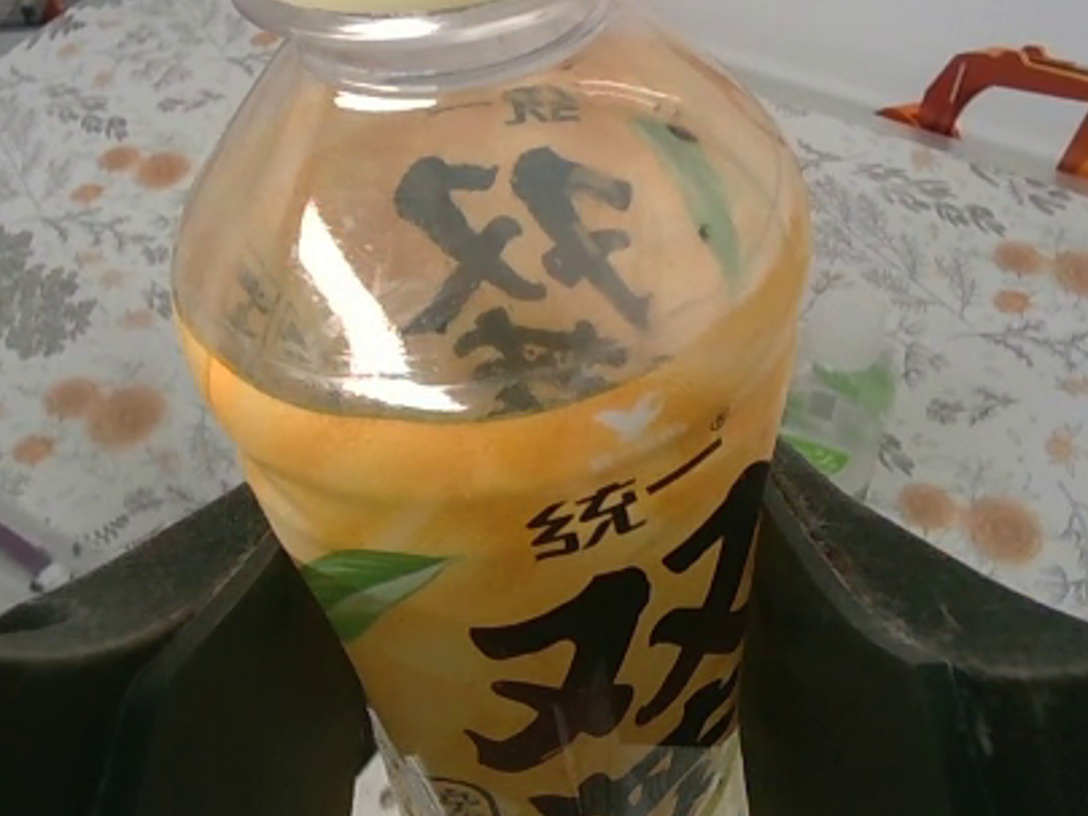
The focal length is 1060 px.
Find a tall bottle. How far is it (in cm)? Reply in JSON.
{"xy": [491, 243], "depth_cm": 7.7}
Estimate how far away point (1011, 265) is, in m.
0.68
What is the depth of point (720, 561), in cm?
9.9
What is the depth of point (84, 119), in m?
0.83
